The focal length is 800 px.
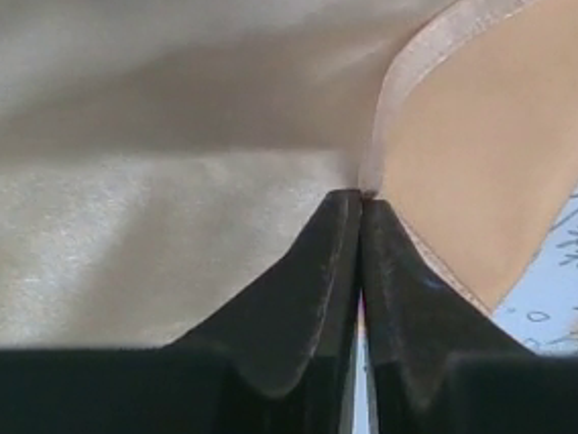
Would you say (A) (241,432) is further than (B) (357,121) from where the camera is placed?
No

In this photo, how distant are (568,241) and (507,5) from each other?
7.2cm

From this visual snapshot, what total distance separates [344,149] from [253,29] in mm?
34

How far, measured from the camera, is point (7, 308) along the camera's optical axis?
19.2 cm

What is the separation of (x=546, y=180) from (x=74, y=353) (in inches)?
5.85

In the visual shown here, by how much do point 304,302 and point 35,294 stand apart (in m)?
0.11

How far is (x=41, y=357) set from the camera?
0.117 ft

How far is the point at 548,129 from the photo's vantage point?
0.522 feet

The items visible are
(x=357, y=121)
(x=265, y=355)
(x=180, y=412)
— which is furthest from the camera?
(x=357, y=121)

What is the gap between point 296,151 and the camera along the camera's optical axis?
164 mm

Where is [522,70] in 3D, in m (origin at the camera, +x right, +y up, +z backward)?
(0.045, 0.028, -0.149)

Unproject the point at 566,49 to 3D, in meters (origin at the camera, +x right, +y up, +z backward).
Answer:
(0.053, 0.032, -0.146)

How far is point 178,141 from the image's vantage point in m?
0.16

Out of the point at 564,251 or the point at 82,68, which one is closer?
the point at 82,68

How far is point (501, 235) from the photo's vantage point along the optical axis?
18.0cm

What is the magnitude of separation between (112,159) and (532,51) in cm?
8.5

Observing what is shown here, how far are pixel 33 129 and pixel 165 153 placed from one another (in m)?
0.03

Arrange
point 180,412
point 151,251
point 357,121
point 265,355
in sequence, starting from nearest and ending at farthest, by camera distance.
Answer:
point 180,412, point 265,355, point 357,121, point 151,251

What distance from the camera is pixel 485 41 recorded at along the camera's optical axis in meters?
0.14

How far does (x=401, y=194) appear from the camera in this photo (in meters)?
0.17

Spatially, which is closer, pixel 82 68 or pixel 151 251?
pixel 82 68

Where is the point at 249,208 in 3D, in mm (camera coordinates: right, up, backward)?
(-8, 2, -174)

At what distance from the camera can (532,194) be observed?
0.563ft
